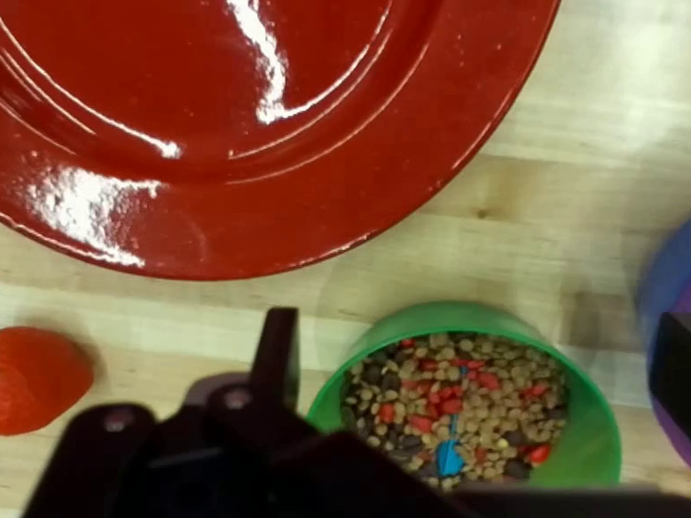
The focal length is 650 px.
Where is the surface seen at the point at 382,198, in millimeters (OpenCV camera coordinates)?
(14, -22, 237)

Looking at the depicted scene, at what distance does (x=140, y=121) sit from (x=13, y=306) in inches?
4.24

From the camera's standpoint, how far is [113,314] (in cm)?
29.0

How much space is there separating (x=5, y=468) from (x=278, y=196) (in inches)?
8.38

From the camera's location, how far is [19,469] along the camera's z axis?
331 mm

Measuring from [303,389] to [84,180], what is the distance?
0.128 metres

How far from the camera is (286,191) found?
244 mm

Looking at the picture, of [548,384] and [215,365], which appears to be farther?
[215,365]

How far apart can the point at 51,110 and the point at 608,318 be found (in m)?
0.237

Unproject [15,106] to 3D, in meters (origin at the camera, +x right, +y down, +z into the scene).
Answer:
(-0.123, -0.057, 0.247)

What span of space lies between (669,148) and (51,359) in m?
0.261

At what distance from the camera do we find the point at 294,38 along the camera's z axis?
0.786ft

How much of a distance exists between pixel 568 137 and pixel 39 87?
202 millimetres

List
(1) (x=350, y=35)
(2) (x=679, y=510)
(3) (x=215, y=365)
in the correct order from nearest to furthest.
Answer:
(2) (x=679, y=510), (1) (x=350, y=35), (3) (x=215, y=365)

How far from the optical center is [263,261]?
0.813 feet

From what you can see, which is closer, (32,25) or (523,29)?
(523,29)

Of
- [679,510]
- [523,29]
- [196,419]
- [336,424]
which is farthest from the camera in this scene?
[336,424]

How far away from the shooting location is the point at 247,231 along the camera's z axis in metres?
0.247

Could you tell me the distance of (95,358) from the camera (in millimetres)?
300

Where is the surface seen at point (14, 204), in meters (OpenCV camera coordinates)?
(-0.124, -0.020, 0.247)

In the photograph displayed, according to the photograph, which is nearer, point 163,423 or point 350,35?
point 163,423

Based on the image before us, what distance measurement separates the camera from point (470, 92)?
0.225 meters

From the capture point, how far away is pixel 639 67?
0.758 ft
